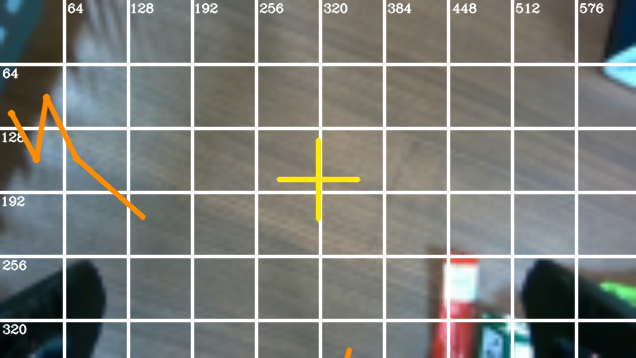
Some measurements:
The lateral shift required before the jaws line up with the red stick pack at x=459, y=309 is ten centimetres to the right.
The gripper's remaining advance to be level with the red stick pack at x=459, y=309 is fifteen centimetres.
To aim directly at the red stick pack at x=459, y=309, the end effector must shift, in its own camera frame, down.
